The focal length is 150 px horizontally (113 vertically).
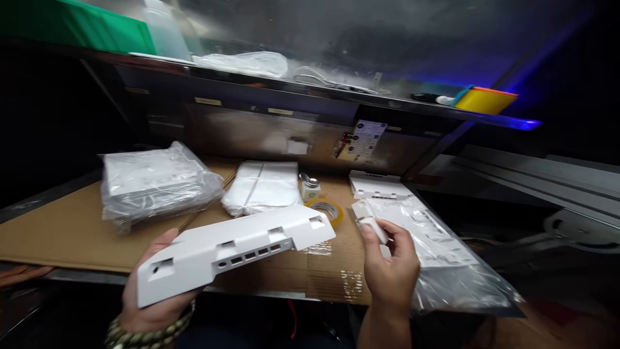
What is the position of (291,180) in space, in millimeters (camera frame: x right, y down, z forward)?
(-56, 23, 529)

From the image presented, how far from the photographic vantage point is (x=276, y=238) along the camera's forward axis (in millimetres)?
210

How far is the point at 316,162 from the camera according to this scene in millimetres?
660

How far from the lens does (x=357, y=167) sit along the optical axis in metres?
0.684

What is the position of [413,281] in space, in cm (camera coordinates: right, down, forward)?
(12.8, 16.9, 18.3)

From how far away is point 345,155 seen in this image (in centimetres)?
59.5

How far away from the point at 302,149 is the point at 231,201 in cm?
32.4

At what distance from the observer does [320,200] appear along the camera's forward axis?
45.1 cm

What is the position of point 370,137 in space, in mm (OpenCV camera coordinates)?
(219, -175, 527)

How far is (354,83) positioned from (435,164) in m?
0.684

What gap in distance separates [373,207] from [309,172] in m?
0.301

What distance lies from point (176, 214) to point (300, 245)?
365 millimetres

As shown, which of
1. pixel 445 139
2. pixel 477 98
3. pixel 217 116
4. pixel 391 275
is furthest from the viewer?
pixel 217 116

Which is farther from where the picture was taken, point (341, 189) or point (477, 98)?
point (341, 189)

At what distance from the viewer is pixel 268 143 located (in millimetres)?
714

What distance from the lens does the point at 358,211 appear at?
451 mm

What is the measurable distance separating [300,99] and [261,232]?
53.5 cm

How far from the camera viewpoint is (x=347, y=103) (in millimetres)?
537

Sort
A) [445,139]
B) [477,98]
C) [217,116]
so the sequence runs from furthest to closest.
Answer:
[217,116] > [445,139] > [477,98]

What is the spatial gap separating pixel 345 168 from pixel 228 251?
0.578m

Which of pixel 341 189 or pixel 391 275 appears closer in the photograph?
pixel 391 275

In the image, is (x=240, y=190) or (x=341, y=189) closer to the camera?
(x=240, y=190)

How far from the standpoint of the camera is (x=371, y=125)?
19.56 inches
